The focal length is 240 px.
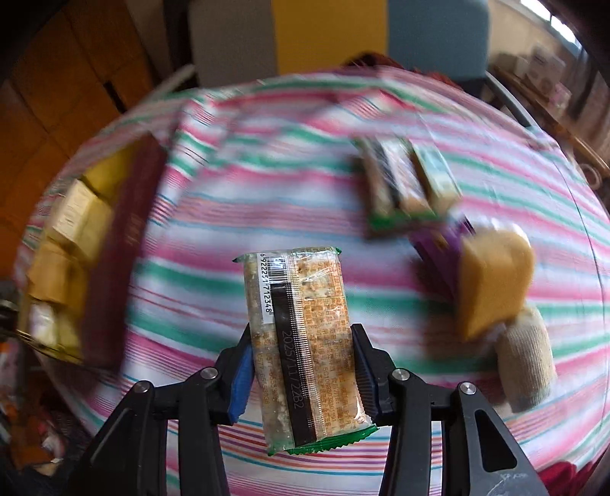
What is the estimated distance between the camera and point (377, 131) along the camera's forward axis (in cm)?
23.1

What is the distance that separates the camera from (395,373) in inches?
2.97

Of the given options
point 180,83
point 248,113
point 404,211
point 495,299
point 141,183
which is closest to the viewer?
point 495,299

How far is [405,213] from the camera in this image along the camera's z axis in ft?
0.555

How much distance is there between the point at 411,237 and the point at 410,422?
0.495ft

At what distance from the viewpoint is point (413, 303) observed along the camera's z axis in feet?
0.504

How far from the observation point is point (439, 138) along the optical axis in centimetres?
22.4

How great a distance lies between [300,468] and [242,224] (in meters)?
0.191

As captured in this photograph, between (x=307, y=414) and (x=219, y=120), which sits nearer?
(x=307, y=414)

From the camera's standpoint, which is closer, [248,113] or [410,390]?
[410,390]

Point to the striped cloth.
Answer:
(229, 214)

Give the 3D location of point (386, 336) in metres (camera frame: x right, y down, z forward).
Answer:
(0.056, 0.047, 0.146)

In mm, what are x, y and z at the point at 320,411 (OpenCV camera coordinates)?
(7, 62, 86)

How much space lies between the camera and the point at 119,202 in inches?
6.34

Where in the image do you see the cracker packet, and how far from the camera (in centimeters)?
(305, 343), 9.7 centimeters

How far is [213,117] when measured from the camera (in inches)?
11.11

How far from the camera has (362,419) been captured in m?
0.088

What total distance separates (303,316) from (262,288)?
0.072 feet

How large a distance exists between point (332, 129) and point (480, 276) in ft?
0.699
